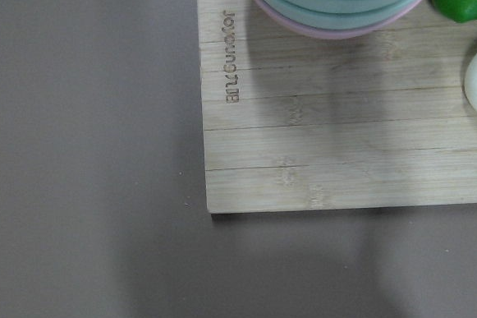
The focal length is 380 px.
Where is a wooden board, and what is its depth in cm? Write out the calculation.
Position in the image: (364, 121)
Edges: (202, 92), (462, 92)
Size in the image = 462 - 202 = 260 px
True size ≈ 19.5 cm
Distance from the camera = focal length · true size / size in the image = 380 · 19.5 / 260 = 28.5 cm
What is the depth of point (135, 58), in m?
0.31
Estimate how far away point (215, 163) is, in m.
0.29
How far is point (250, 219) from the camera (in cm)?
30.2
